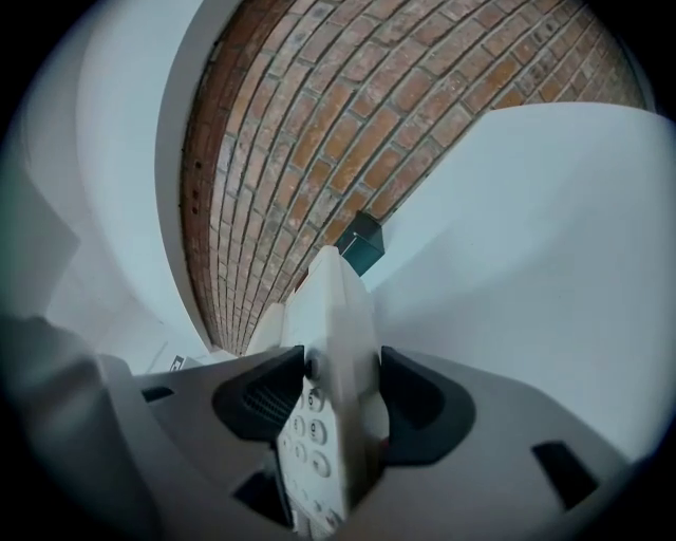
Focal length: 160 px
From this vantage point, how far off is the green box near (361,242)? Use cm.
31 cm

Need to know if the spot at pixel (334,138) is further from the camera than the spot at pixel (294,204). Write 1 for yes and 0 for no.
0

When you look at this photo, can you tell me which of the two, the spot at pixel (332,338) or the spot at pixel (202,304), is positioned farther away from the camera that took it?
the spot at pixel (202,304)

Can you tell how far the spot at pixel (355,193) is from the camera? Use cm.
39 cm

From the green box near (361,242), how far is the spot at pixel (334,138)? Use cm.
26 cm

Camera distance of the spot at pixel (465,208)? Use cm.
19 cm

Could you tell me how far apart the spot at pixel (332,338) and the spot at pixel (202,304) really are? Use cm.
150 cm

What distance separates the spot at pixel (294,204) from the spot at pixel (410,285)? Use cm.
39 cm

